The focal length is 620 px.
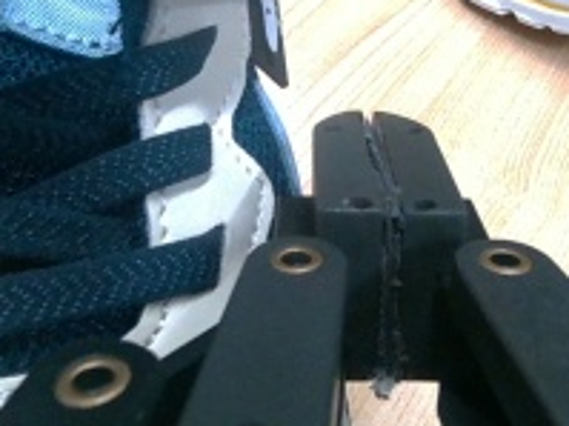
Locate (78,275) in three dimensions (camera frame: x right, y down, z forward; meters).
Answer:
(-0.024, 0.007, 0.075)

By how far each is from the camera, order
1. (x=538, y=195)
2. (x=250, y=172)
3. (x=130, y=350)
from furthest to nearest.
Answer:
(x=538, y=195) > (x=250, y=172) > (x=130, y=350)

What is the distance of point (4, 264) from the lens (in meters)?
0.074

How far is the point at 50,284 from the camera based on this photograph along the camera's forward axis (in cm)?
7.3

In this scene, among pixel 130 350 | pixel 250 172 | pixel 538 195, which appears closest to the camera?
pixel 130 350

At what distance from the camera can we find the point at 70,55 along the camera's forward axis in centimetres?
7.2

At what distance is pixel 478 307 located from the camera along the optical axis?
0.223 ft

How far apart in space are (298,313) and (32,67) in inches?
1.60

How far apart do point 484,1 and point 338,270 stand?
17.2 cm

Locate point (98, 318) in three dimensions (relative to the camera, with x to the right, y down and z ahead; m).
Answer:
(-0.021, 0.012, 0.073)

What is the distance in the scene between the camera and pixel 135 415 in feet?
0.189

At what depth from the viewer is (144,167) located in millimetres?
79

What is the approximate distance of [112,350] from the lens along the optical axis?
0.215 feet

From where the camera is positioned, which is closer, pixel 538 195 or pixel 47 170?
pixel 47 170

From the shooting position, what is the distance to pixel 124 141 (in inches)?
3.06

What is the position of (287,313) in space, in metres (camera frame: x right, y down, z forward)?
(0.000, 0.011, 0.067)

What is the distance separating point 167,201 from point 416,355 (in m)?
0.040

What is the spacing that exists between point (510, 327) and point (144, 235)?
4.5 centimetres

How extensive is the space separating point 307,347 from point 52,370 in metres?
0.025

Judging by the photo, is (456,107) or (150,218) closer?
(150,218)

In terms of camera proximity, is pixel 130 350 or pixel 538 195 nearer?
pixel 130 350

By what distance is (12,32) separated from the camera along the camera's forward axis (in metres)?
0.069

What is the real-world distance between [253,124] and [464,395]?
0.158ft
